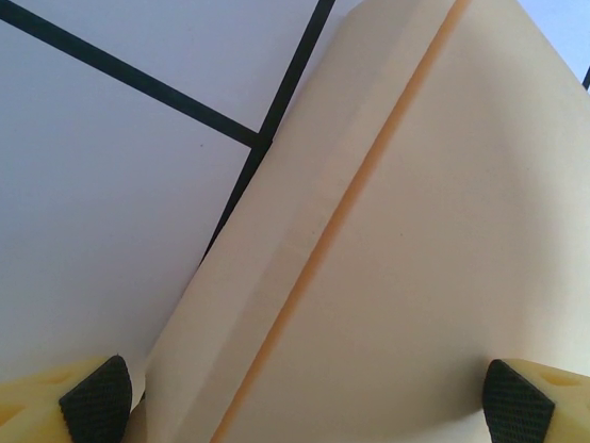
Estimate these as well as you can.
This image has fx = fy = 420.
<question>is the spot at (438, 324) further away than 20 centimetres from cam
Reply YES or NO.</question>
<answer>NO.</answer>
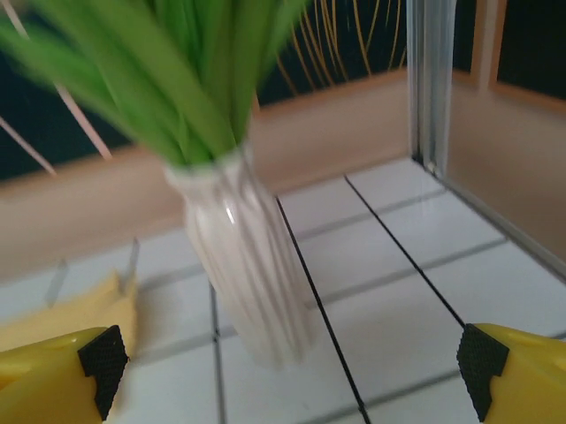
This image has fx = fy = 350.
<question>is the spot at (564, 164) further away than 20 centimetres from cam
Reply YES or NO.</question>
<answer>YES.</answer>
